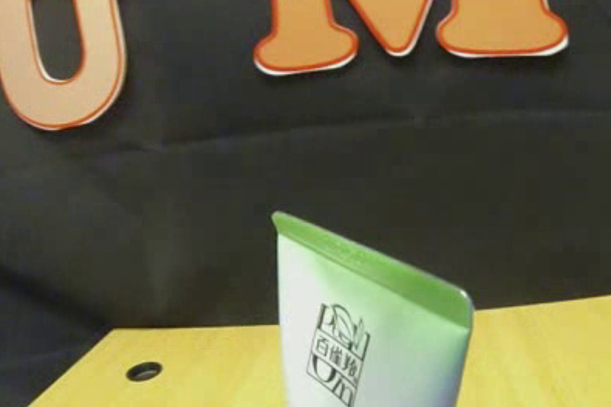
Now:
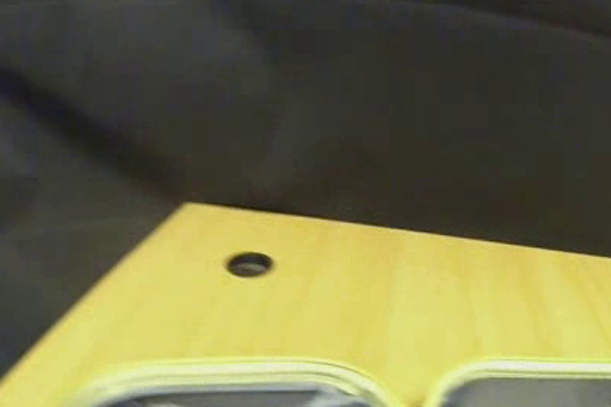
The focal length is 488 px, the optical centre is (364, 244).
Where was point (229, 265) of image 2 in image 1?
[130, 373]
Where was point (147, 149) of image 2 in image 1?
[68, 291]
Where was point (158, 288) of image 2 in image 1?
[79, 395]
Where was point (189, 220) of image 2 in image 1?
[111, 343]
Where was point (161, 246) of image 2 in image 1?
[87, 364]
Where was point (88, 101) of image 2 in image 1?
[18, 259]
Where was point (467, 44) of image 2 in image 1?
[250, 164]
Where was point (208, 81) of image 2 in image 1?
[90, 233]
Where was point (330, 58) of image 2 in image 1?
[161, 200]
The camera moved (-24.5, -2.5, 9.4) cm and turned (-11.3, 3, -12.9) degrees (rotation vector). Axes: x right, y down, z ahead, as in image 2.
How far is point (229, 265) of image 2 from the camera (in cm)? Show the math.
Same point in image 1: (130, 373)
Lens distortion: too large to triangulate
Estimated depth: about 54.0 cm
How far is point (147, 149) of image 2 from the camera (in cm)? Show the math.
Same point in image 1: (68, 291)
Lens distortion: too large to triangulate
Estimated depth: about 60.7 cm
